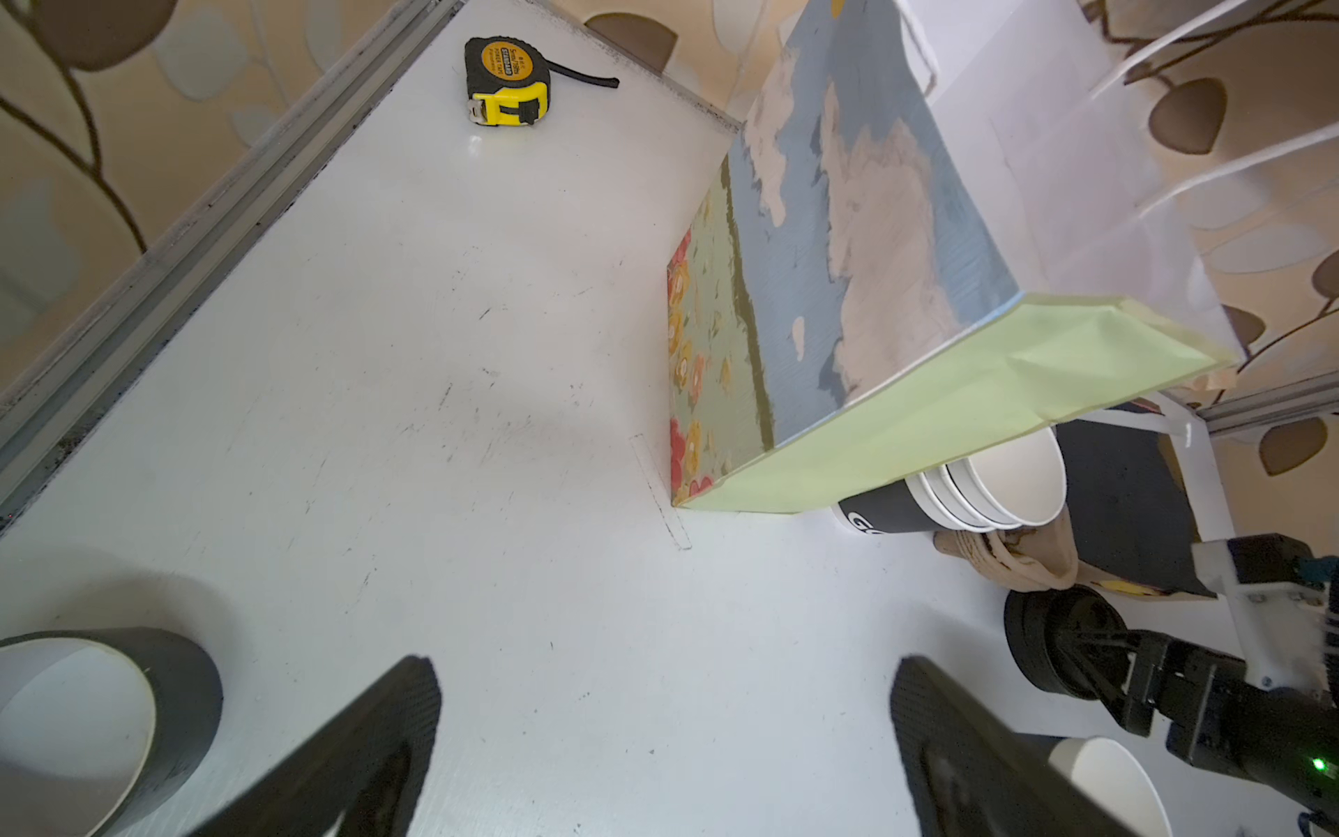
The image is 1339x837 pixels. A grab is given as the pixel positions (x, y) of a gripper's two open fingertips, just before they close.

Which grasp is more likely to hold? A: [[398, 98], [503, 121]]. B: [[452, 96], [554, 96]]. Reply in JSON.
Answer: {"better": "B", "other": "finger_hits_object"}

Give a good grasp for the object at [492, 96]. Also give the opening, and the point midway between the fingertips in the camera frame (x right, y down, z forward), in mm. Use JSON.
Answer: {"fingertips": [[453, 86], [557, 104]], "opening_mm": 87, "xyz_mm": [-141, -265, 412]}

